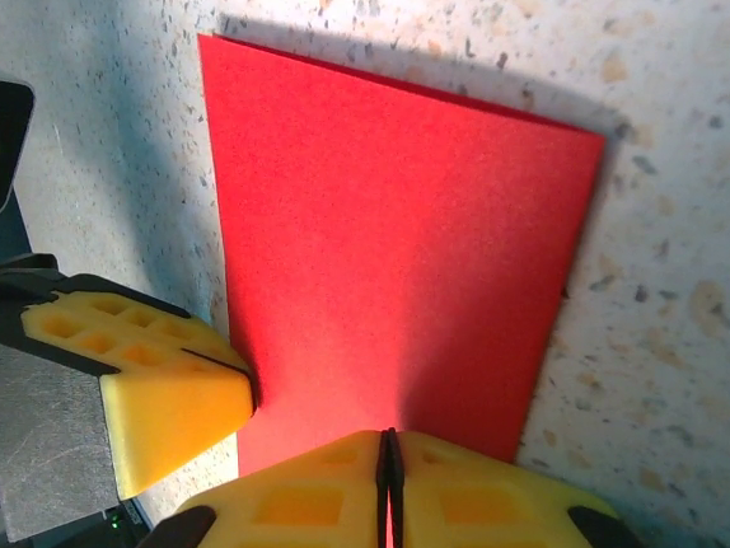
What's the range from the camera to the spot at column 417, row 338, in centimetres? Around 8.4 cm.
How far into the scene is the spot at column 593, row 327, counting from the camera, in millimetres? I'd say 59 mm.
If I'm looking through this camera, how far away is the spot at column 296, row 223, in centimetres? Depth: 10.4 cm.
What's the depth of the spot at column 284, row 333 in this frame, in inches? Roughly 4.8 in.
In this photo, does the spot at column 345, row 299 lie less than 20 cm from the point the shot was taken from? yes
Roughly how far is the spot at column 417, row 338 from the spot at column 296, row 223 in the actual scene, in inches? My estimate is 1.5 in.
